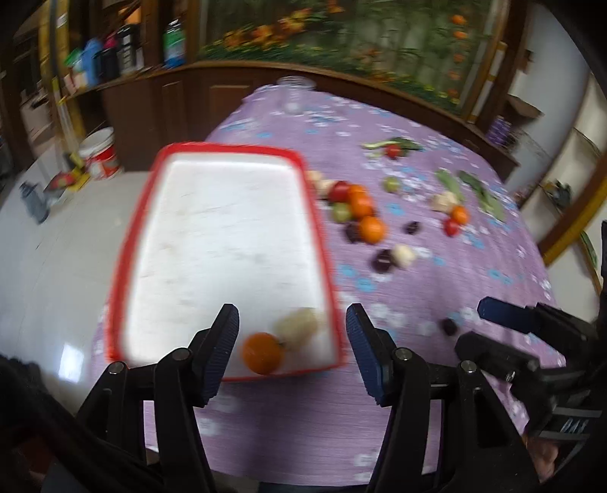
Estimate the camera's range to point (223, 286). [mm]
220 millimeters.

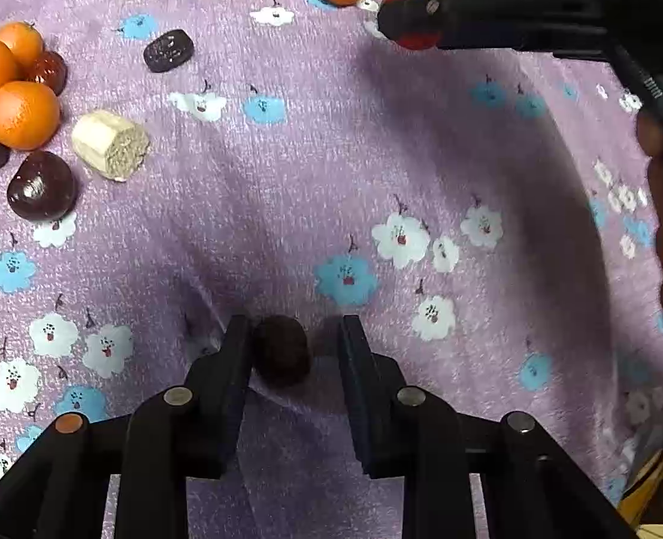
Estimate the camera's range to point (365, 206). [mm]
158 millimeters.

